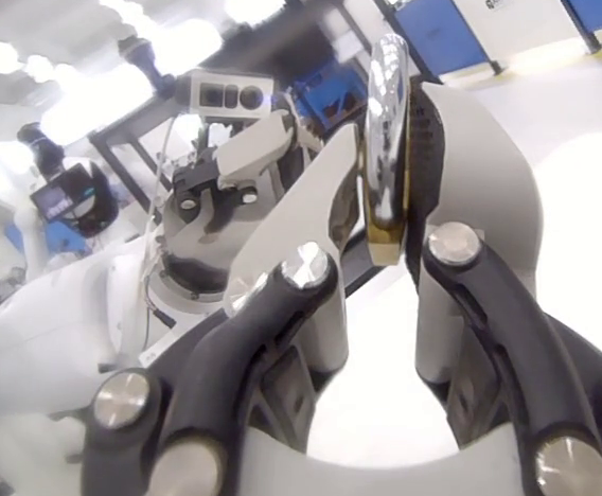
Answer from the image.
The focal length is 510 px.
Let me know the depth of pixel x=409, y=435. Report lengths in meters.
~0.46 metres

Who is nearer to the camera, pixel x=95, y=454 or pixel x=600, y=146?
pixel x=95, y=454

Where along the depth axis is pixel x=577, y=30, counting from the camera? Report lengths in meters.
~2.80 metres

Guess how far pixel x=483, y=80 is from the lens. Report lengths in meters.
~4.06 metres

Of pixel x=16, y=102 and pixel x=566, y=36, which sits deeper in the scene?
pixel x=16, y=102

